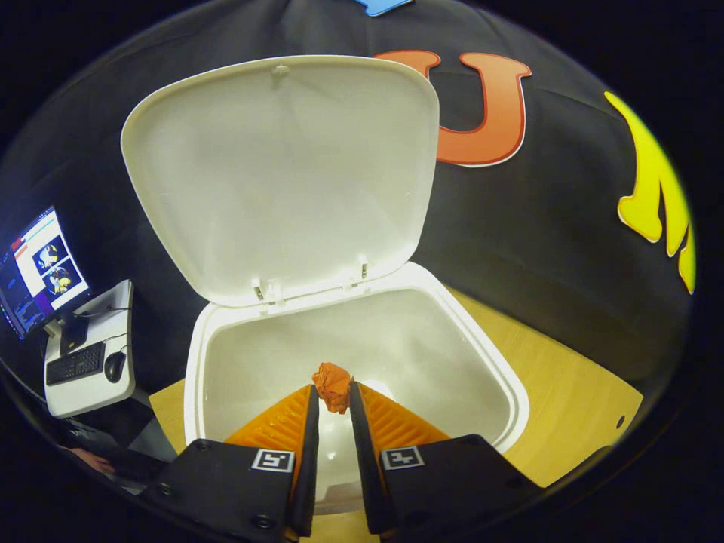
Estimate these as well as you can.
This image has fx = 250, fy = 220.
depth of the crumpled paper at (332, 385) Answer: 137 millimeters.
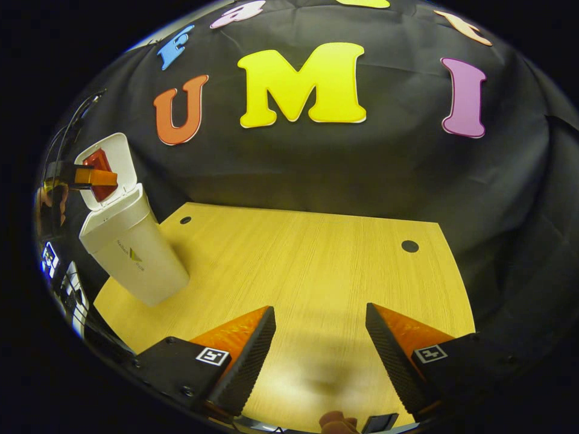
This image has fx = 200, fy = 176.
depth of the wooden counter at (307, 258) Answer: 494 millimeters.
